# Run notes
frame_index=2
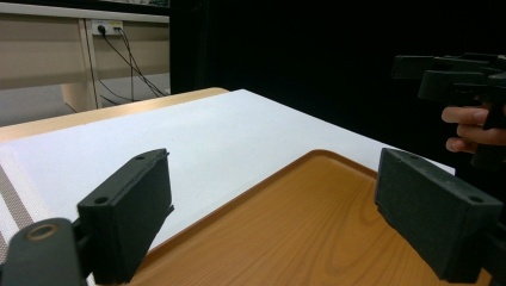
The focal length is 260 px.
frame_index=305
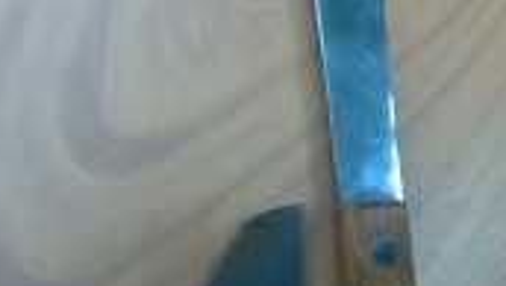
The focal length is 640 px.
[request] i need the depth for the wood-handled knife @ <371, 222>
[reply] 125 mm
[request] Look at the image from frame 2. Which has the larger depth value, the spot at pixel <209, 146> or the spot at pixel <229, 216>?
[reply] the spot at pixel <209, 146>
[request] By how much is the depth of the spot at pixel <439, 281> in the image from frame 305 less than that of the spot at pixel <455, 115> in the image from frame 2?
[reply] 147 mm
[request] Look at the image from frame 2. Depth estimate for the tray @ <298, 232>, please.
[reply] 279 mm
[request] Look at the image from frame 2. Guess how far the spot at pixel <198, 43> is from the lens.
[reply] 1095 mm
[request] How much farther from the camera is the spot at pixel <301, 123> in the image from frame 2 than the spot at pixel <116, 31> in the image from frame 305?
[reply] 435 mm
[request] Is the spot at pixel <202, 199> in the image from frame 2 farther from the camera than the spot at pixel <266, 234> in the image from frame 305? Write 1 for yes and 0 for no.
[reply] 1
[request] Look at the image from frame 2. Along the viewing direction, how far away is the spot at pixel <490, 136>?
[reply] 258 mm
